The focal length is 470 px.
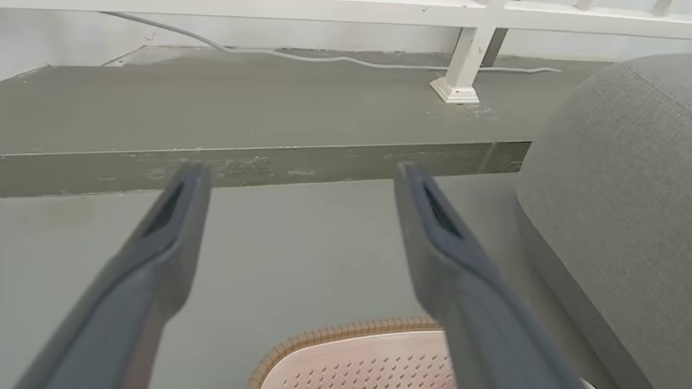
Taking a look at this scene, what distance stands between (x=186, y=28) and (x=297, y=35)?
229 millimetres

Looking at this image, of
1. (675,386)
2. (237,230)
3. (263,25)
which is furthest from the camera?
(263,25)

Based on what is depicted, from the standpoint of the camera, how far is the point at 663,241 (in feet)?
1.55

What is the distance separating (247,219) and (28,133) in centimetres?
33.3

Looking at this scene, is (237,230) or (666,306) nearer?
(666,306)

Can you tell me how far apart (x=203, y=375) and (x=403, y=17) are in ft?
1.96

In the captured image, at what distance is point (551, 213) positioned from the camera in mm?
603

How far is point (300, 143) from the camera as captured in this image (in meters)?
0.71

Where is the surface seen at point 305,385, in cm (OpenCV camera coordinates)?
(-3.7, 17.1, 43.1)

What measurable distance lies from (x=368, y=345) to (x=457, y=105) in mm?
582

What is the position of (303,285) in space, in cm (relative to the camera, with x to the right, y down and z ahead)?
(-5.6, 11.7, 61.2)

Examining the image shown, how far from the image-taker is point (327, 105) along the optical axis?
0.81 meters

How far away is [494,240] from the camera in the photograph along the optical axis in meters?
0.75

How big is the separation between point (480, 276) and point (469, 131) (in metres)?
0.79

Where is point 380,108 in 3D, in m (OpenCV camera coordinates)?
(0.060, -0.152, 0.829)

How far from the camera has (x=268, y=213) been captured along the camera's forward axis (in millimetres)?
686

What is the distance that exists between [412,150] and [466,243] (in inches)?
27.74

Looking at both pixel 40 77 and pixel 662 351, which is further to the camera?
pixel 40 77

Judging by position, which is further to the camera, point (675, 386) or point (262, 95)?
point (262, 95)

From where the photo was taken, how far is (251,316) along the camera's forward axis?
56.3 cm

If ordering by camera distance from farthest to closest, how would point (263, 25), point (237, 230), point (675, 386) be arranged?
point (263, 25)
point (237, 230)
point (675, 386)

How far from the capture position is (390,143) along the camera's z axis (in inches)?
29.90

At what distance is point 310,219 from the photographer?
70.0 centimetres
